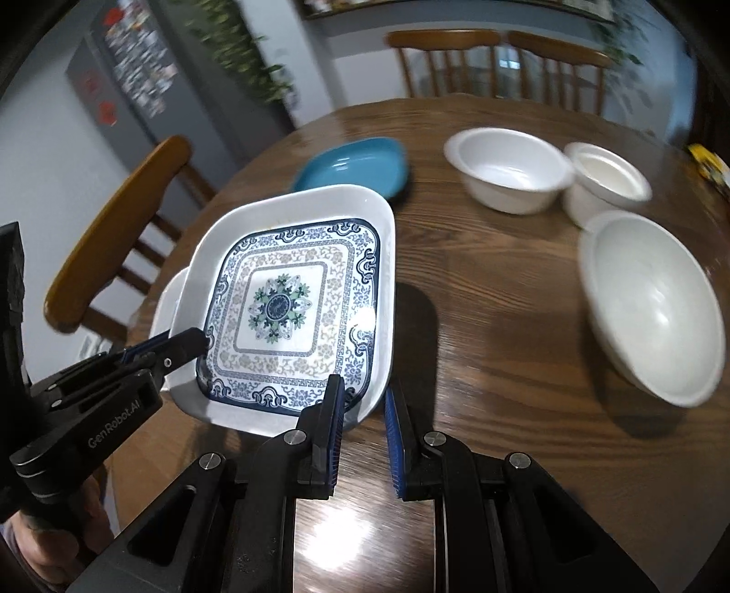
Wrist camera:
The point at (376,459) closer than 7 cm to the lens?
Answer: no
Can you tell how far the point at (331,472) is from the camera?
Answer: approx. 7.0 cm
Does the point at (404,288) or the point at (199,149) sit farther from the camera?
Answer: the point at (199,149)
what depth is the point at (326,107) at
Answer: approx. 105.3 cm
